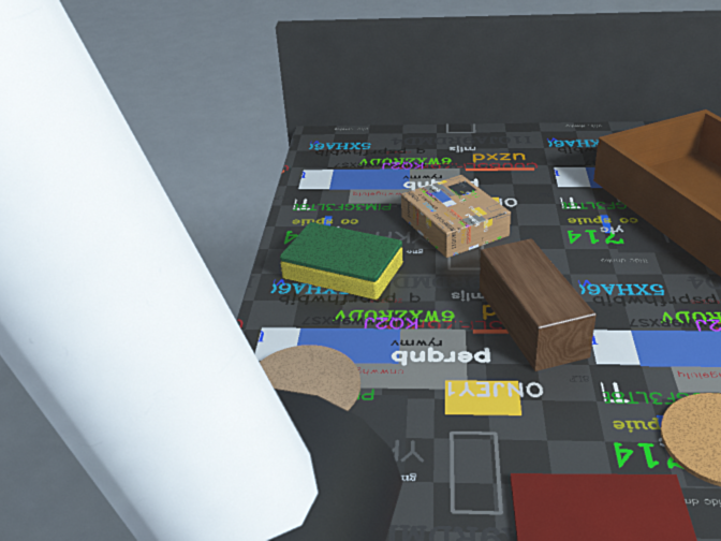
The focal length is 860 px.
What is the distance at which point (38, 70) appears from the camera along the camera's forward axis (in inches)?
8.14

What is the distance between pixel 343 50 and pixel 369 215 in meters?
0.222

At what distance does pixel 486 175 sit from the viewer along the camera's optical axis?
89.8 centimetres

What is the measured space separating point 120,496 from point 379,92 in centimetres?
77.7

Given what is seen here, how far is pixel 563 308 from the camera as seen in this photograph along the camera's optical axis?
642 mm

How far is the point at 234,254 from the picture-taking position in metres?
2.363

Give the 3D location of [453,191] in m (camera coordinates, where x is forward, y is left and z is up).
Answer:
(0.821, -0.089, 0.076)

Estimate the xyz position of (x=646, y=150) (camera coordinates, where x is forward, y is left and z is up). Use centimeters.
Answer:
(87.5, -29.3, 12.3)

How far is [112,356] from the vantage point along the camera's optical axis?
0.233 m

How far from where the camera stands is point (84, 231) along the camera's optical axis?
0.219m

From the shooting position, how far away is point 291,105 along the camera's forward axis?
1.001 metres

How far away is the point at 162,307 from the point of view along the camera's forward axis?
0.237 m

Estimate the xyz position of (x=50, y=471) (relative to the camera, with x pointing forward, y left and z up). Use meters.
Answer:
(1.757, 0.634, -0.412)

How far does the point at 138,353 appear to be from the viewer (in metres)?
0.235

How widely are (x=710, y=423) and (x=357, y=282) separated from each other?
29.7cm

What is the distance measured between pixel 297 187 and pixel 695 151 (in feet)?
1.388

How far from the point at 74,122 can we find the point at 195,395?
84 millimetres
